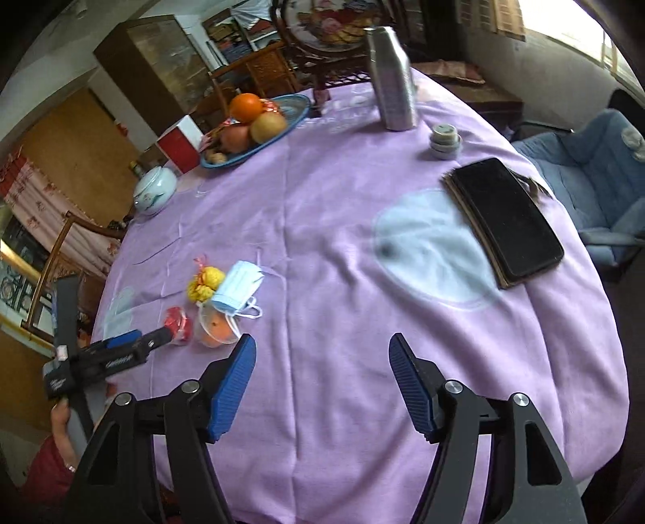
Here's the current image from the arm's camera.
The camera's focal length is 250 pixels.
Operator: Report the depth value at the spot at x=396, y=464.
(1) 8.2 inches
(2) 5.8 inches
Robot: 2
Operator: depth of the spot at x=214, y=285 relative to the spot at x=369, y=310, how much more
(1) 2.0 inches
(2) 1.0 inches
Robot: 1
Operator: please estimate depth for the spot at x=147, y=320
(1) 6.9 inches
(2) 13.2 inches
Robot: 2
Operator: Which has the larger depth value, the spot at x=277, y=470 or the spot at x=252, y=396?
(1) the spot at x=252, y=396
(2) the spot at x=277, y=470
Robot: 1
Operator: If you measured straight from the spot at x=369, y=310 to the spot at x=214, y=285 with a ruler, what would you get?
(1) 14.1 inches
(2) 54.0 inches
(3) 27.6 inches
(4) 7.2 inches
Robot: 4
